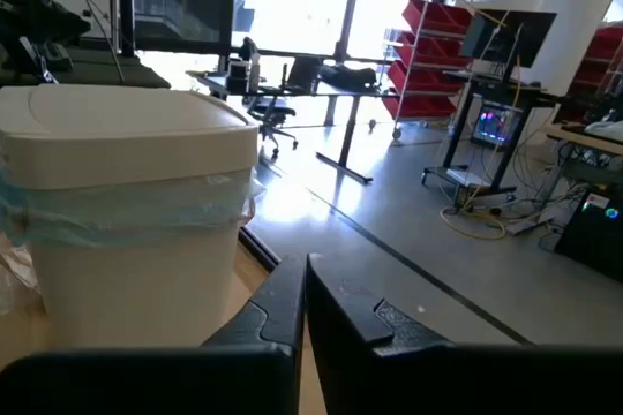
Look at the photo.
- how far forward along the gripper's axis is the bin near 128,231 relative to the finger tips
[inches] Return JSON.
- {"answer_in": 7.7}
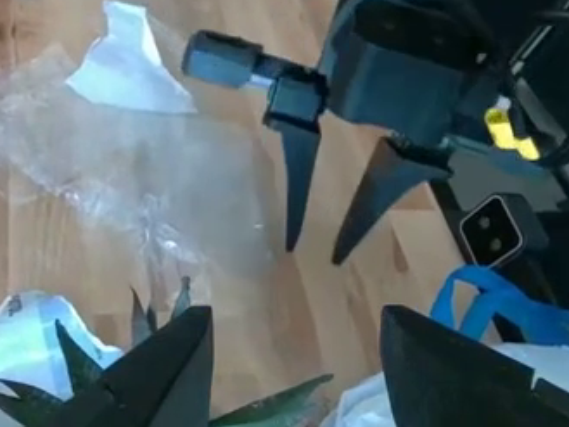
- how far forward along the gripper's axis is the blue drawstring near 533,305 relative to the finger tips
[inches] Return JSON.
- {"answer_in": 8.9}
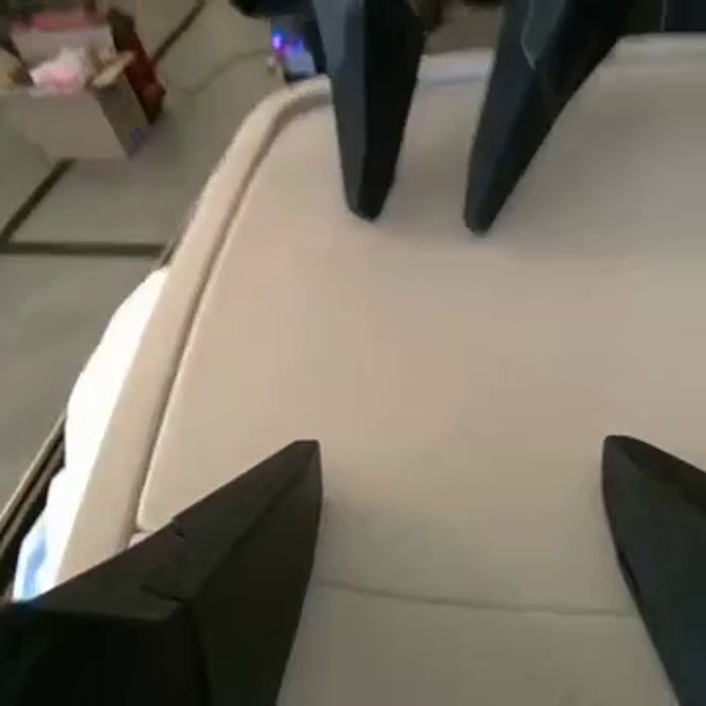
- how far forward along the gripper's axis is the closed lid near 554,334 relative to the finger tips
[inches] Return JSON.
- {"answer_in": 1.3}
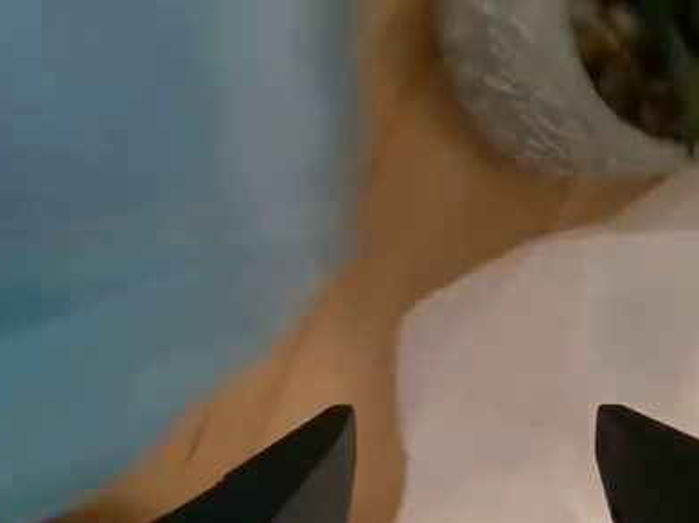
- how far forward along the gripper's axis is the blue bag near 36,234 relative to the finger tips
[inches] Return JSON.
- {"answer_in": 2.6}
